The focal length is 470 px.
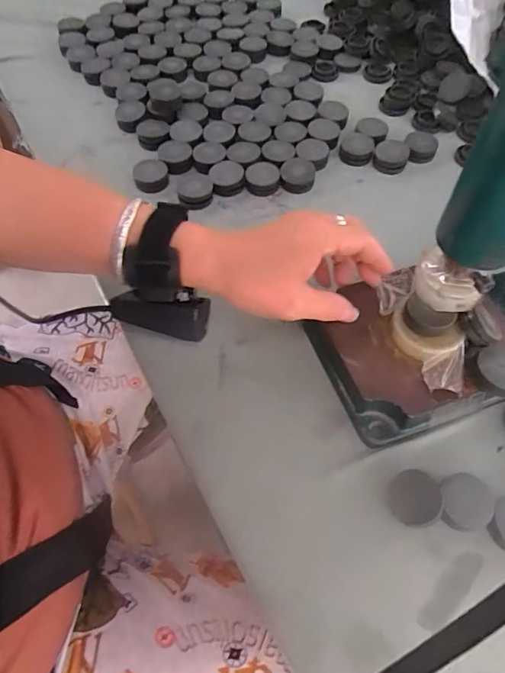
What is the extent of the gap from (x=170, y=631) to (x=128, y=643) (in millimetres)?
28

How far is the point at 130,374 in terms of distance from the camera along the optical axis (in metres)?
0.452

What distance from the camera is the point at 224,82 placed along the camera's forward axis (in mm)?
540

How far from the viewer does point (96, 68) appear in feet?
1.790

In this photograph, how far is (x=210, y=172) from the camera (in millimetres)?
459

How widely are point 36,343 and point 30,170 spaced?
186 millimetres

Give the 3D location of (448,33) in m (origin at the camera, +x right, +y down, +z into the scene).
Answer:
(0.231, -0.356, 0.557)

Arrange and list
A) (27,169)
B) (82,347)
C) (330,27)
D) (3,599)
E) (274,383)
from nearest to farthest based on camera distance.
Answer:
(3,599), (27,169), (274,383), (82,347), (330,27)

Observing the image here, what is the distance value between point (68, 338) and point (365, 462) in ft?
0.960

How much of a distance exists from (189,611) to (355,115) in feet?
1.655

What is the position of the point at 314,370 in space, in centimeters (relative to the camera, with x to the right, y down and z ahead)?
(4.7, 2.6, 36.1)

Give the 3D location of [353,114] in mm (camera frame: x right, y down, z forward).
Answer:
(112, -246, 527)

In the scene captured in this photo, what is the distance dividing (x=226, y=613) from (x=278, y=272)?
232mm

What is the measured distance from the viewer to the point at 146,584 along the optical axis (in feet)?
1.161

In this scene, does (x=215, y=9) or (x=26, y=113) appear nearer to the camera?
(x=26, y=113)

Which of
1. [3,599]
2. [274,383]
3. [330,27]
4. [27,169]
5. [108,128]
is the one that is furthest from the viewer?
[330,27]

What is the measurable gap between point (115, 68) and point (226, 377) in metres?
0.414

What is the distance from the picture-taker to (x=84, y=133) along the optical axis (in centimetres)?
50.6

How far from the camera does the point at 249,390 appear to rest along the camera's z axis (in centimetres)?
35.4

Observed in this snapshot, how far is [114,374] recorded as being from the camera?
44.7 cm

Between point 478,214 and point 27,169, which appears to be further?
point 27,169

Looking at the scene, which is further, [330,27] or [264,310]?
[330,27]

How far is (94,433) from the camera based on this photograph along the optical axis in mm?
438
